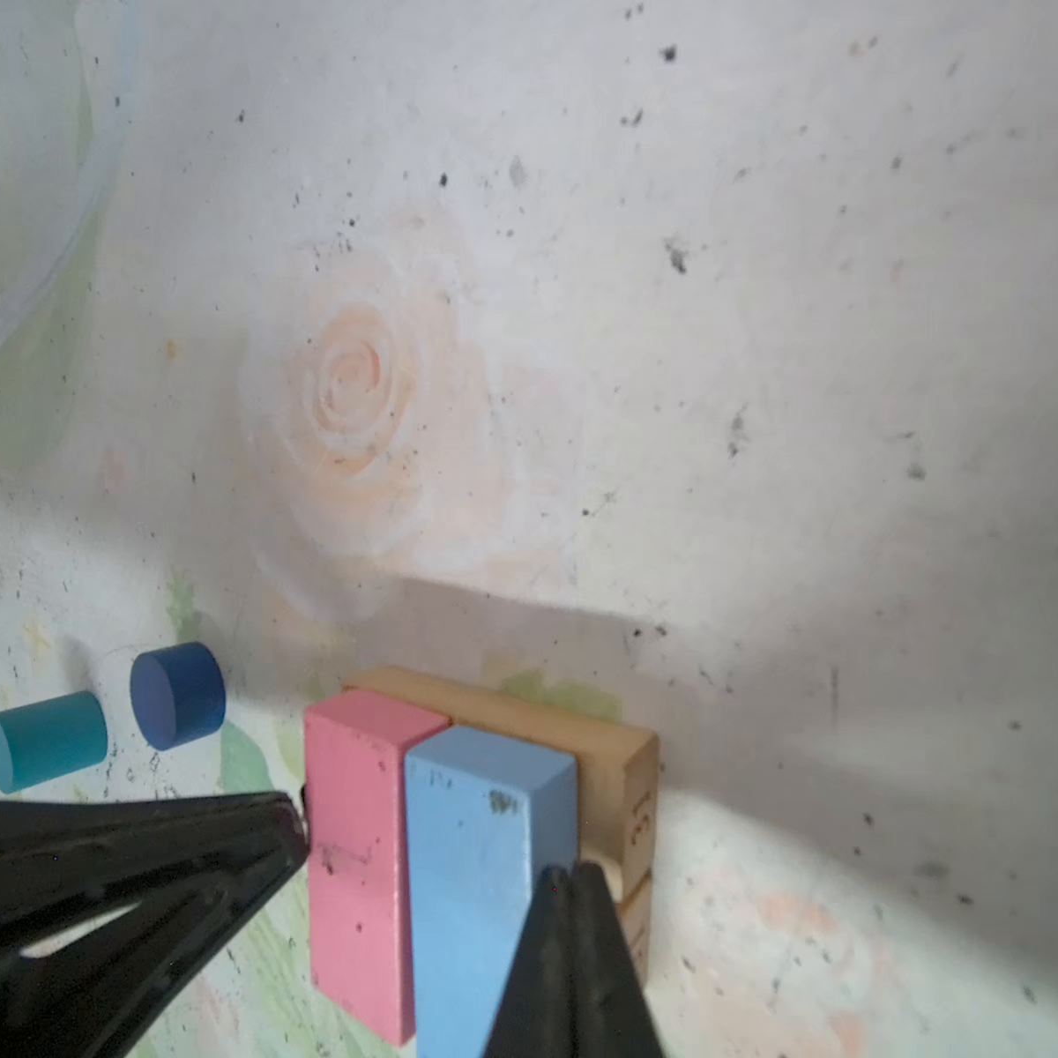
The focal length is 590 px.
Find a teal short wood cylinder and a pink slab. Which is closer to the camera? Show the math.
Teal short wood cylinder: pixel (48, 740), depth ~ 23.0 cm
Pink slab: pixel (366, 729), depth ~ 11.3 cm
Comparison: 11.3 < 23.0
Closer: pink slab
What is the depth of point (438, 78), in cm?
12.5
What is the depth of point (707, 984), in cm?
11.3
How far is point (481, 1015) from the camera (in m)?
0.101
